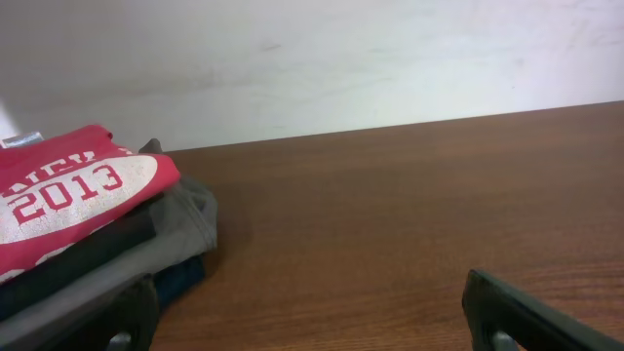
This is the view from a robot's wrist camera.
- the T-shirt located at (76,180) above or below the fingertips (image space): Above
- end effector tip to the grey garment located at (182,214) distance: 26.7 cm
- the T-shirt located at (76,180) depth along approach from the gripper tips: 16.4 cm
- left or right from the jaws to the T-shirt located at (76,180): Left
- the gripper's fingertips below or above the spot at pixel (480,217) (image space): Below
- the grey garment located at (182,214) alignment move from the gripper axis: Left by 13.4 cm; down by 10.6 cm
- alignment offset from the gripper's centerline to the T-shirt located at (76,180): Left by 19.9 cm; down by 4.8 cm
